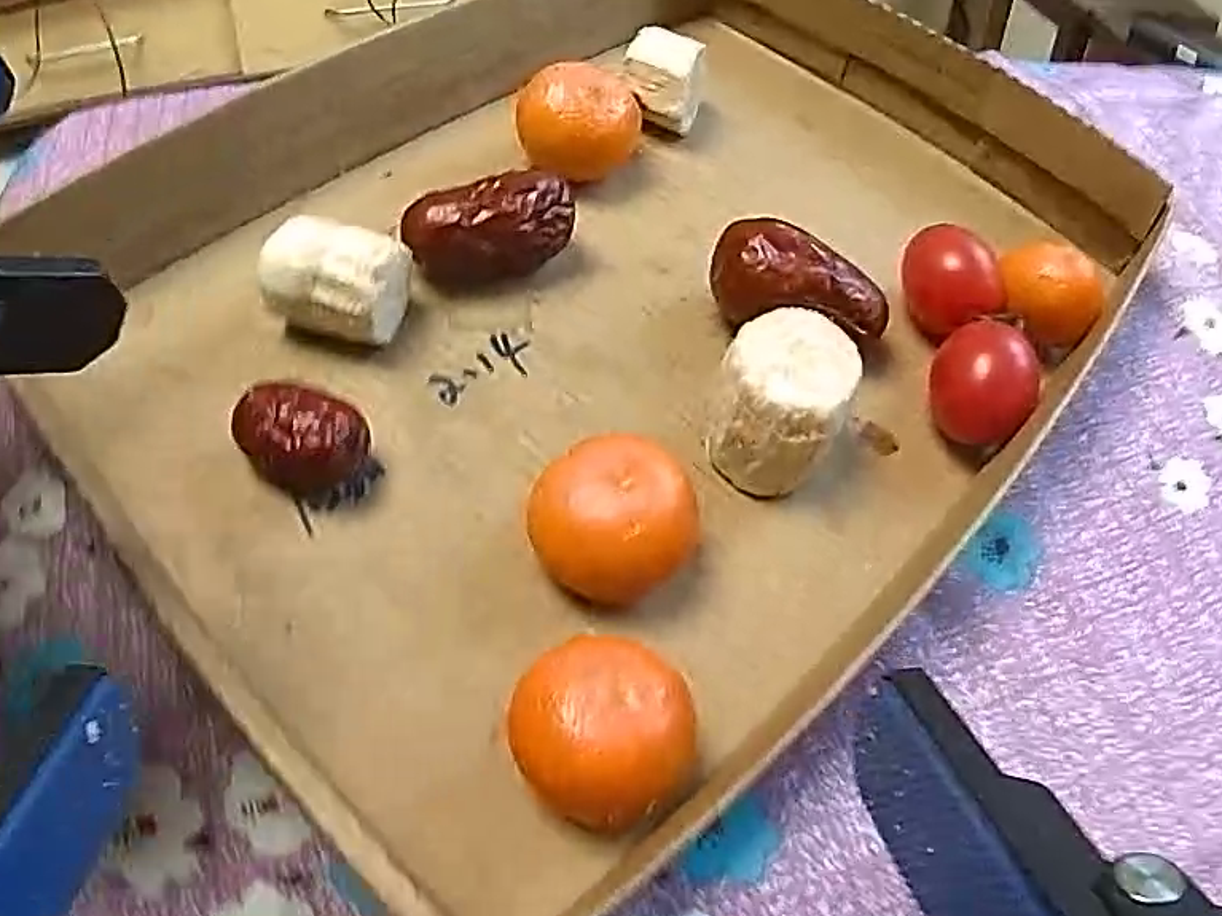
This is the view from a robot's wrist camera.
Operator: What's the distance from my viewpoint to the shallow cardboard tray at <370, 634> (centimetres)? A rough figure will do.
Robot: ~19 centimetres
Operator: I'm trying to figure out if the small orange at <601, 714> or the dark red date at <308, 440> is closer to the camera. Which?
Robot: the small orange
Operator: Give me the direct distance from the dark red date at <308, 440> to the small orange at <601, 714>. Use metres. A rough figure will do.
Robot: ~0.08 metres
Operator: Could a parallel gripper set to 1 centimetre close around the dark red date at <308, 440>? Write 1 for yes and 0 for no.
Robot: 0
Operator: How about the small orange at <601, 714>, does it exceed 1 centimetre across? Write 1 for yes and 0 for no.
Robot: 1
